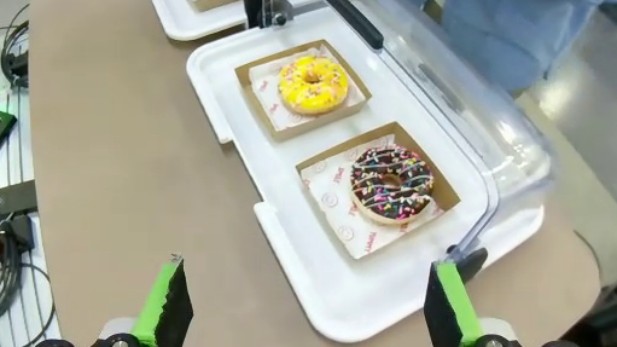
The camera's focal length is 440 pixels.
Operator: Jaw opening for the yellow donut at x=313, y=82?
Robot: around 8.8cm
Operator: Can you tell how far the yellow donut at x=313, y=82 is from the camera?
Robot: around 56.6cm
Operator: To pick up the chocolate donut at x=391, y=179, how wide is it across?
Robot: around 8.9cm
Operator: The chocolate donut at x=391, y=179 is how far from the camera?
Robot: around 46.2cm
